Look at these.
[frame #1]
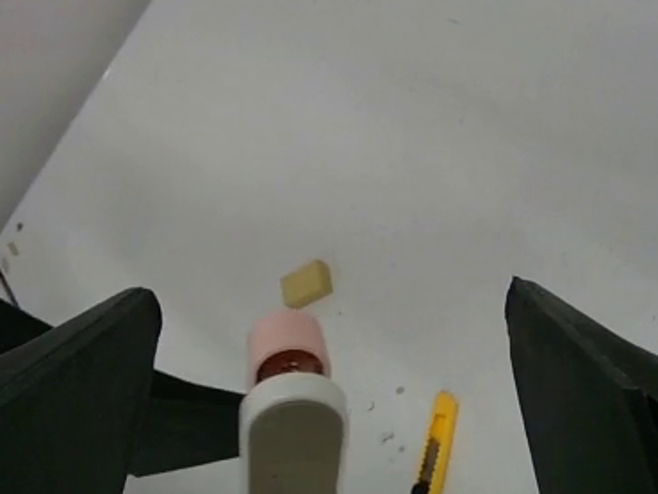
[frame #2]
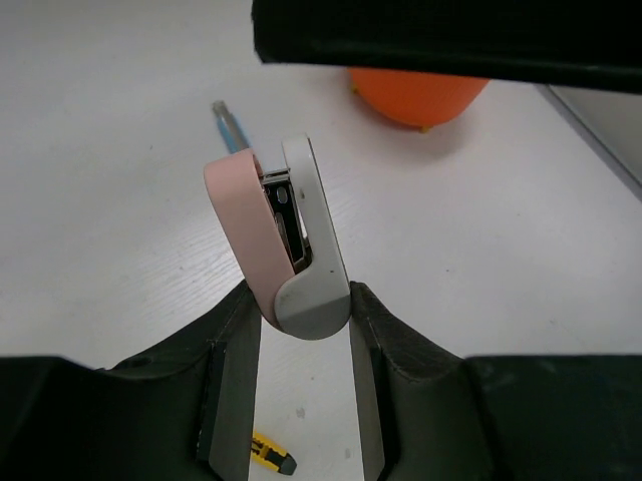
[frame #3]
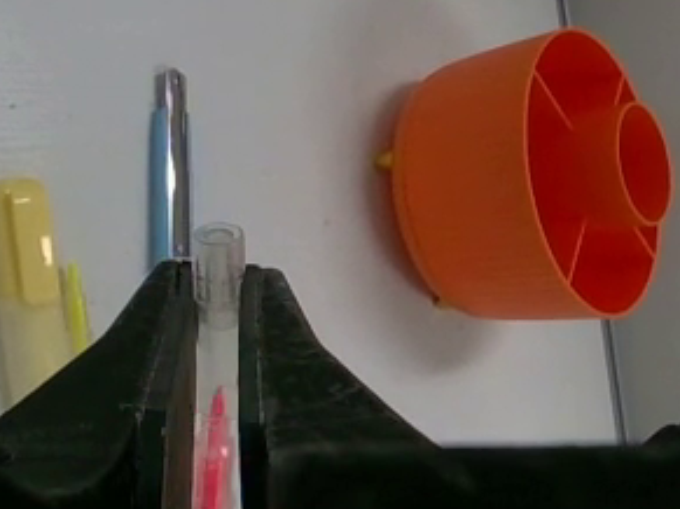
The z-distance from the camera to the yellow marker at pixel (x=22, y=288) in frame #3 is 309 millimetres.
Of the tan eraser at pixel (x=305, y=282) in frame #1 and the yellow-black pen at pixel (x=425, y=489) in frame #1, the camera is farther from the tan eraser.
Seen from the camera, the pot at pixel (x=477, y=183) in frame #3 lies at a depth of 439 millimetres.
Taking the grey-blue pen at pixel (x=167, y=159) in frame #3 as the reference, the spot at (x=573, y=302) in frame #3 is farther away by 68 millimetres.
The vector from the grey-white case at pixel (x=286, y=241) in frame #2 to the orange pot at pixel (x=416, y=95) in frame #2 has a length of 298 millimetres.
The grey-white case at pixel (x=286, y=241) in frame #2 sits 124 millimetres from the camera.
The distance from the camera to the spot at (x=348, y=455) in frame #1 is 422 millimetres.
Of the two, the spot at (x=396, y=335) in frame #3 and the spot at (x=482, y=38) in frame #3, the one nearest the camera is the spot at (x=396, y=335) in frame #3.
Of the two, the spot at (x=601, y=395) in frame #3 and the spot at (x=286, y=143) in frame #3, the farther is the spot at (x=601, y=395) in frame #3.
